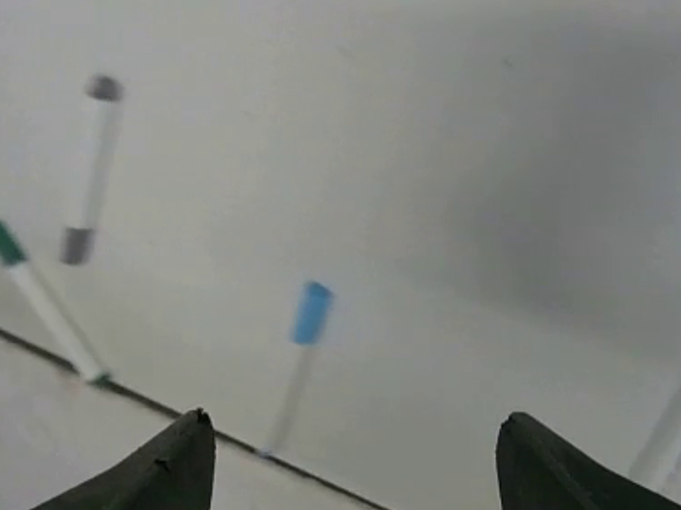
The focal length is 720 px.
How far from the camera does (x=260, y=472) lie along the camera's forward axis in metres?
0.409

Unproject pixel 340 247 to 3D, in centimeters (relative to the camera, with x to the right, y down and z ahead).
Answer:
(0.0, -0.3, 31.6)

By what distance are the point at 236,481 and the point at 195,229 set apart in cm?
16.4

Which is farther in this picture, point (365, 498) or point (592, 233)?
point (365, 498)

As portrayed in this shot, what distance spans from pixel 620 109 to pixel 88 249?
11.87 inches

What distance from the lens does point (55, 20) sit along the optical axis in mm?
354

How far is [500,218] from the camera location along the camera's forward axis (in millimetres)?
269

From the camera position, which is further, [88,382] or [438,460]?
[88,382]

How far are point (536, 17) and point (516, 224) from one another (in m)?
0.072

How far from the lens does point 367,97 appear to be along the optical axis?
0.915 feet

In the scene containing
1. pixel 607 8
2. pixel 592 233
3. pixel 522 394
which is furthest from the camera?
pixel 522 394

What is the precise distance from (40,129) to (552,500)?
0.364 m

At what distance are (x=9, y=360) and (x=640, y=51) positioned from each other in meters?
0.464

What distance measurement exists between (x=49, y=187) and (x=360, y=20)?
22.7 cm

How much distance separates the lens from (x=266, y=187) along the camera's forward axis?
1.067 feet

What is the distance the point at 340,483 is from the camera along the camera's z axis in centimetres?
38.3

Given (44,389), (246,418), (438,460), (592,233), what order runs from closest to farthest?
(592,233) → (438,460) → (246,418) → (44,389)

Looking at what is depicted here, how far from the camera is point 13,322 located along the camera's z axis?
1.636ft

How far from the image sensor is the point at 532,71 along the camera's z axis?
24.1 centimetres

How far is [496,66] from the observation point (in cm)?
24.7

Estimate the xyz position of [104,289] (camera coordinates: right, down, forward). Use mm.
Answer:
(-138, 21, 424)

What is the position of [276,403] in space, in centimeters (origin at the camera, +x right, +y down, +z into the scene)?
(-3.4, 8.1, 38.2)

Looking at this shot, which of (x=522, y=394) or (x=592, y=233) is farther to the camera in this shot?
(x=522, y=394)
